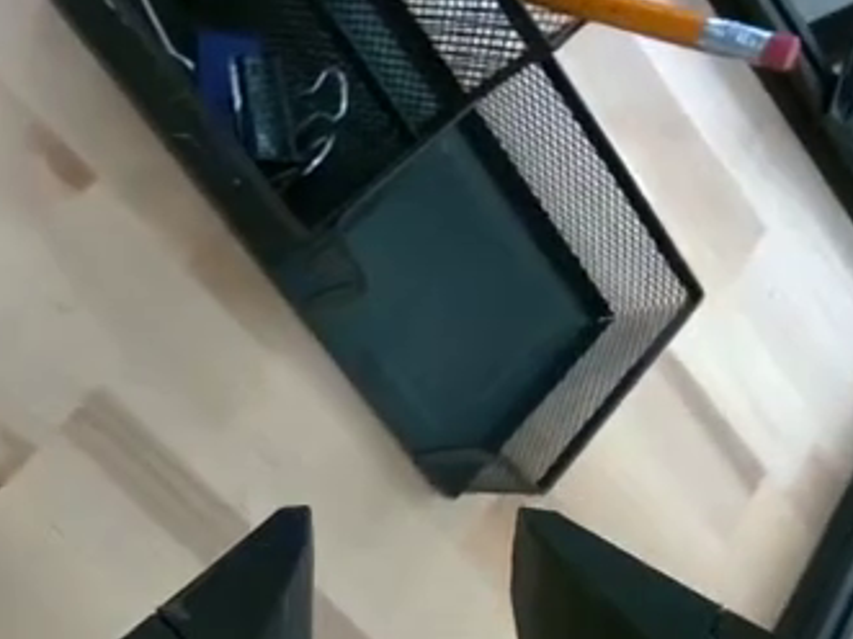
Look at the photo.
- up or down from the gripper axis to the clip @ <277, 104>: up
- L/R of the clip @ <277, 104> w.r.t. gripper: left
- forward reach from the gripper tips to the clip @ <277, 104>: 0.172 m
